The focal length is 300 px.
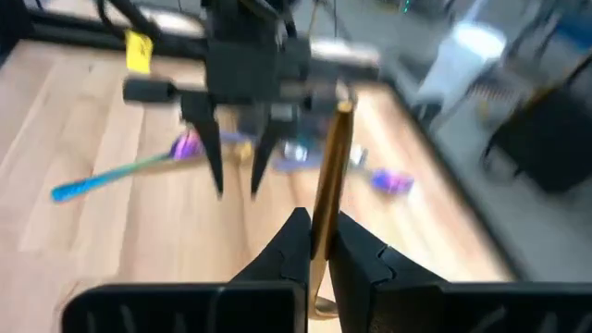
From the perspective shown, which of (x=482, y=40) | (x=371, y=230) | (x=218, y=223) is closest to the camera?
(x=218, y=223)

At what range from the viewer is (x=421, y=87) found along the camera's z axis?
252.2 cm

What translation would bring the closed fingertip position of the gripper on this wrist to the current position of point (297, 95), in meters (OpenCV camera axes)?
(-0.008, -0.081, 0.149)

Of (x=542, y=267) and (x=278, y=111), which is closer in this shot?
(x=278, y=111)

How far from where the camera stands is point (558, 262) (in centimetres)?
177.6

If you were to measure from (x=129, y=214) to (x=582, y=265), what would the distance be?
8.148ft

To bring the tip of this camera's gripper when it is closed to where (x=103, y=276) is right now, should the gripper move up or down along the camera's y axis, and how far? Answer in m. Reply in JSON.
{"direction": "down", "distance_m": 0.091}

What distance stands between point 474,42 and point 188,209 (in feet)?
7.771

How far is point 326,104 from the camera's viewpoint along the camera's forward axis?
265 mm

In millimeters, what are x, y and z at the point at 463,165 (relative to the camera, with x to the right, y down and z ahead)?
(1233, -22, 2174)

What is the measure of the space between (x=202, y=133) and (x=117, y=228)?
174 mm

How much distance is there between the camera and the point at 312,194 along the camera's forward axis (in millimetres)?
451

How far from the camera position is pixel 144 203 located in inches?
14.40

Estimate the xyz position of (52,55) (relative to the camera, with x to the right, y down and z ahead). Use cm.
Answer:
(-39.8, -18.4, 48.8)

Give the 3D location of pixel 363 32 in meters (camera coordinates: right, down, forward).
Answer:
(0.773, -1.528, 3.375)

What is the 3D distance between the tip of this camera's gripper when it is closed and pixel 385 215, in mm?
384

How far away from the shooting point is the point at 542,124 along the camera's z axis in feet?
6.701

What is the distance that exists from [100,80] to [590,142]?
2572 millimetres

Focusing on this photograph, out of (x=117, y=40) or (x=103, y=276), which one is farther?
(x=117, y=40)

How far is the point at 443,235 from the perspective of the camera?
0.473 metres

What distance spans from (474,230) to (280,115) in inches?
16.53

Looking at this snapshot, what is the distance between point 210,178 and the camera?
1.371 feet

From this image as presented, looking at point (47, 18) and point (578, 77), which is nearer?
point (47, 18)

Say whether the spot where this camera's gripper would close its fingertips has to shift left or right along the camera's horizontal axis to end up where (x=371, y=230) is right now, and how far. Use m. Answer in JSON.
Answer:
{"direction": "right", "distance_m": 0.102}

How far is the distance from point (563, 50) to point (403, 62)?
2708 mm

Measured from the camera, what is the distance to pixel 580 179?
1950 mm

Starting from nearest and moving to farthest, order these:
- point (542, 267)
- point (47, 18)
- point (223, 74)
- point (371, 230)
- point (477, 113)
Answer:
point (223, 74)
point (371, 230)
point (47, 18)
point (542, 267)
point (477, 113)
